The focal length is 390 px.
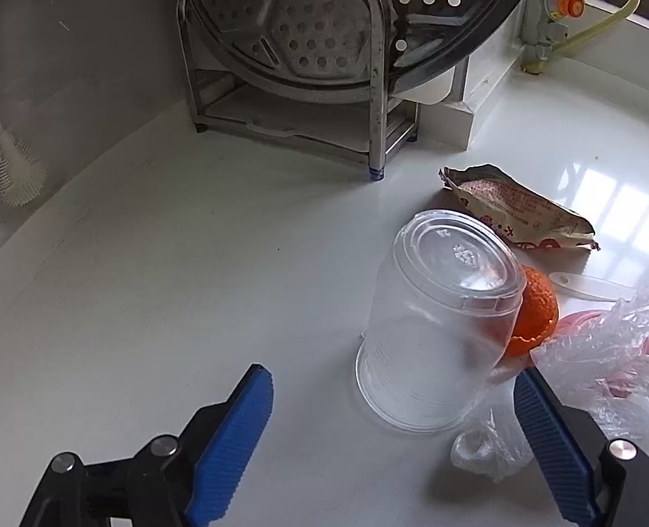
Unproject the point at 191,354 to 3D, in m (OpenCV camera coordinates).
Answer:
(-0.079, 0.052, 0.210)

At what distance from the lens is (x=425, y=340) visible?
0.127 meters

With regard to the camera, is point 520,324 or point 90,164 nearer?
point 520,324

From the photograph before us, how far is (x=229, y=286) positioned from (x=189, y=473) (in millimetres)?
175

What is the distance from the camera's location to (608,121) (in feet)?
1.220

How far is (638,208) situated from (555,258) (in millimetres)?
137

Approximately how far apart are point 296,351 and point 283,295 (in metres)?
0.040

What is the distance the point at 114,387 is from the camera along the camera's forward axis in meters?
0.198

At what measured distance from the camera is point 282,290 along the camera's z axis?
0.770ft

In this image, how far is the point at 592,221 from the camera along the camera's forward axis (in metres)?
0.255

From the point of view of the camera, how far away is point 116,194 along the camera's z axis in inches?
12.81

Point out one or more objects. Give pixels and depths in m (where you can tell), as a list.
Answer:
- steamer rack [295,57]: 0.275 m
- clear plastic cup [439,327]

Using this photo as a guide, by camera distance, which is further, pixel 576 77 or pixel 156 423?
pixel 576 77

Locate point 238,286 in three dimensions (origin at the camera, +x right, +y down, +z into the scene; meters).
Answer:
(-0.055, 0.015, 0.240)

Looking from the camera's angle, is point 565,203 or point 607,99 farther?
point 607,99

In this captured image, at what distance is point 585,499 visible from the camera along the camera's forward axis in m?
0.052

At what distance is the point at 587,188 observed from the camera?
283mm

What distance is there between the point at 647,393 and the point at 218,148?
1.269 ft
